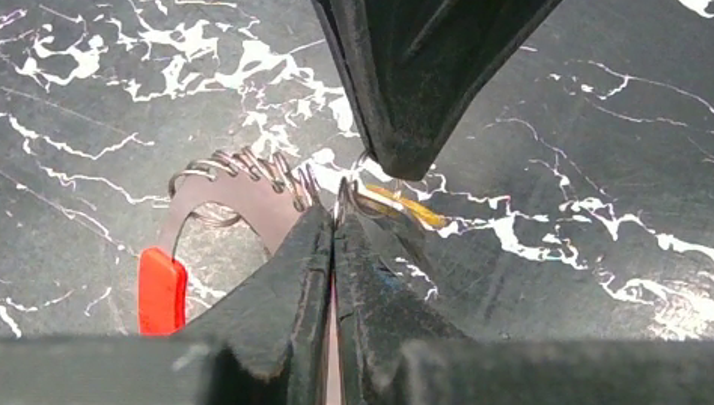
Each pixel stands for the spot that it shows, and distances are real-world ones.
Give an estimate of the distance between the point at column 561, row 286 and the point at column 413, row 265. 5.2 cm
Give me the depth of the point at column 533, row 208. 24.8 cm
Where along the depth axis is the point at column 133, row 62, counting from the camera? 29.8 cm
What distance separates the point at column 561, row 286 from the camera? 23.5 cm
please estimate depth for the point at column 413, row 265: 24.2 cm
